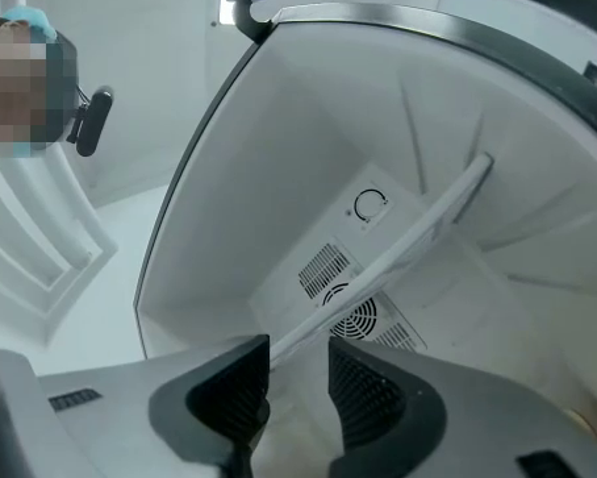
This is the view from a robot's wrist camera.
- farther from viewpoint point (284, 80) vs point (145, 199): Point (145, 199).
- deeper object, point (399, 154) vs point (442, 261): Point (442, 261).
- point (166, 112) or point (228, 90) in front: Point (228, 90).
